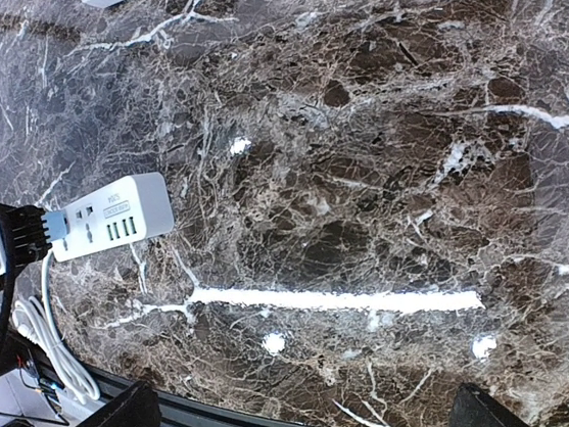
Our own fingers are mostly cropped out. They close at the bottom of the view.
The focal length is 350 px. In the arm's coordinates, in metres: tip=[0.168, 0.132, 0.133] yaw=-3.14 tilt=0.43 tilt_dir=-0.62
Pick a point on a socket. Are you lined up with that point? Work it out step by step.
Socket: at (129, 210)
Where the gripper would land: (379, 276)
Gap right in the picture ≈ -0.175 m
Gap up in the picture ≈ 0.036 m
Picture right, in the arm's axes = (cos(yaw), sin(yaw)) = (cos(-3.14), sin(-3.14)) = (-1.000, -0.002)
Picture up, in the arm's axes = (-sin(yaw), cos(yaw)) = (0.002, -1.000)
Move = gap right · picture right + gap up · picture up = -0.175 · (-1.000, -0.002) + 0.036 · (0.002, -1.000) = (0.175, -0.036) m
New position = tip + move = (0.168, 0.132) + (0.175, -0.036) = (0.343, 0.096) m
Length of the move = √(0.175² + (-0.036)²) = 0.179 m
Lined up (within 0.02 m)? 0.179 ≥ 0.02, so no
